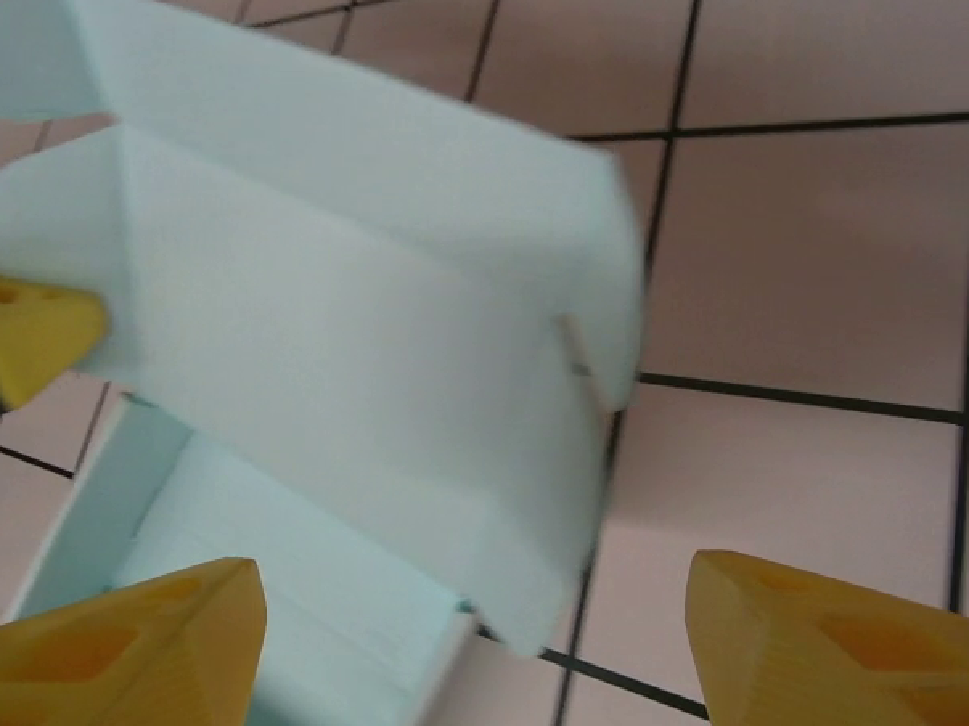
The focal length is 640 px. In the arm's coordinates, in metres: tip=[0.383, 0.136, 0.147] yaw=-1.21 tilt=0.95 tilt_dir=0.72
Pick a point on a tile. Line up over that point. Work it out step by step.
Tile: pixel (815, 257)
Where the gripper would land: (654, 603)
Error right in the picture: about 0.068 m
Error up in the picture: about 0.108 m
Picture right, in the arm's axes = (cos(yaw), sin(yaw)) = (cos(-1.21), sin(-1.21)) = (0.353, -0.936)
Picture up, in the arm's axes = (-sin(yaw), cos(yaw)) = (0.936, 0.353)
Move = error right * picture right + error up * picture up = 0.068 * (0.353, -0.936) + 0.108 * (0.936, 0.353) = (0.125, -0.026) m
Goal = tip + move = (0.383, 0.136) + (0.125, -0.026) = (0.508, 0.110) m
Distance to move = sqrt(0.125^2 + (-0.026)^2) = 0.128 m
Lined up already (within 0.02 m)? 0.128 >= 0.02, so no
